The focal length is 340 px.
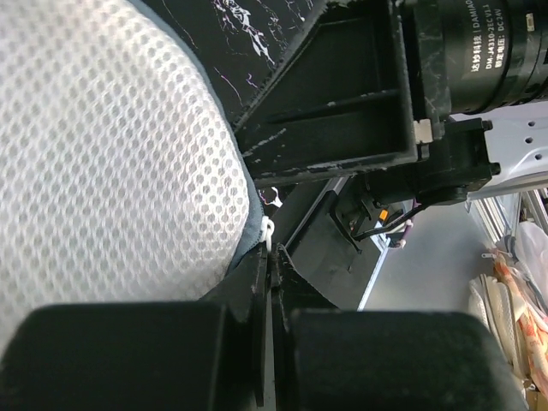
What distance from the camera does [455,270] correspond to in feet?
1.971

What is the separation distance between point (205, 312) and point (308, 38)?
0.117m

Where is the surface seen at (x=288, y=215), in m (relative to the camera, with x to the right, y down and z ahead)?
(0.015, 0.007, 0.363)

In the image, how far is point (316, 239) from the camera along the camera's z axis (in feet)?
1.236

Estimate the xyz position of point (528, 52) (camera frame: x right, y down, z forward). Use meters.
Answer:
(0.105, -0.065, 0.137)

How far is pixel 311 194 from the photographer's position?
395 millimetres

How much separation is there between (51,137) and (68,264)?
4.2 centimetres

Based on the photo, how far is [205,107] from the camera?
12.1 centimetres

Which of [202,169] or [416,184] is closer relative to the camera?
[202,169]

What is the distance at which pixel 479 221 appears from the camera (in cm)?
73.1

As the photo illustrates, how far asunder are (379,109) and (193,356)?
4.43 inches

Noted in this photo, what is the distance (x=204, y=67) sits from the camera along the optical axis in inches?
12.58

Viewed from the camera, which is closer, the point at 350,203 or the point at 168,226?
the point at 168,226

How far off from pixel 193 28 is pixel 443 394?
1.174 ft

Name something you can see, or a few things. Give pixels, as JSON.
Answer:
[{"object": "mesh", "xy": [103, 154]}]

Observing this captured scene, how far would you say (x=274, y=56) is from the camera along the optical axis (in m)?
0.388

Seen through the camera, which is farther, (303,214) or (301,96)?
(303,214)

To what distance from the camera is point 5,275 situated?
10.3 cm
